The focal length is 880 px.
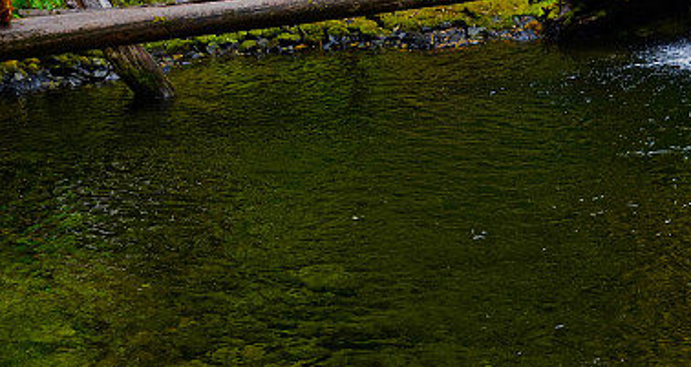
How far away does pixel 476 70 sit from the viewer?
1220 cm

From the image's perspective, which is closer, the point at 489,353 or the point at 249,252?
the point at 489,353

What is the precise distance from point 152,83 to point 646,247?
7065 mm

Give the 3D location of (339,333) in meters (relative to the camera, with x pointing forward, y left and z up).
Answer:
(5.12, 0.03, -0.84)

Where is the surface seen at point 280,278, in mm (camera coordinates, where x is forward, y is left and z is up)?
(5929, 417, -617)

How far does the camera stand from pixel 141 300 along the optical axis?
5.70 meters

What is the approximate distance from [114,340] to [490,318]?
214 centimetres

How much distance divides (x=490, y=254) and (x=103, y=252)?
2776 millimetres

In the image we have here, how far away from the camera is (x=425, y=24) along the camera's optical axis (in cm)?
1503

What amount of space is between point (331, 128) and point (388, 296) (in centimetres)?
431

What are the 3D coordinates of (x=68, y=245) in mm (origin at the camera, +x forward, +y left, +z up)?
(6756, 2029, -446)

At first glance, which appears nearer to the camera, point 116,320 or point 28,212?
point 116,320

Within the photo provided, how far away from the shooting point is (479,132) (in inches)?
356

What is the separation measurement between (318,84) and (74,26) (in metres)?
3.71

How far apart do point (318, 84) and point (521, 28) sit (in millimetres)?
4796

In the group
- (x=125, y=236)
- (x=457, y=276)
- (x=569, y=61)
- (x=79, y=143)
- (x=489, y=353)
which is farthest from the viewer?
(x=569, y=61)

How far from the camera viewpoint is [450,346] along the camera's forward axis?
4.89 metres

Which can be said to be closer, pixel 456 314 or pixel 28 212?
pixel 456 314

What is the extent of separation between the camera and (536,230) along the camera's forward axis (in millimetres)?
6378

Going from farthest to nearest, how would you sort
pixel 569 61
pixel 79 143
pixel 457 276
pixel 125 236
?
pixel 569 61 → pixel 79 143 → pixel 125 236 → pixel 457 276

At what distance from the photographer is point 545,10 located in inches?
598

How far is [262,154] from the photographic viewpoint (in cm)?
887

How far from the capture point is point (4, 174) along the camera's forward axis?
8.61m
